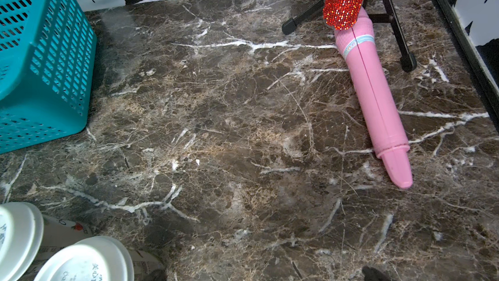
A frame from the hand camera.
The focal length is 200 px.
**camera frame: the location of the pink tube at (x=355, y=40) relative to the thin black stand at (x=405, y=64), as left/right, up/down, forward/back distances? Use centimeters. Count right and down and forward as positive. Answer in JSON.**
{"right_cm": -7.4, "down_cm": -2.1, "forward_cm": -1.5}

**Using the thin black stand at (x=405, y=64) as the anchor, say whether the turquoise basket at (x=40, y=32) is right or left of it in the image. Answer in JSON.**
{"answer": "left"}

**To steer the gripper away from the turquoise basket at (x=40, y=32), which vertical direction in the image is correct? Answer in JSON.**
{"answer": "down"}

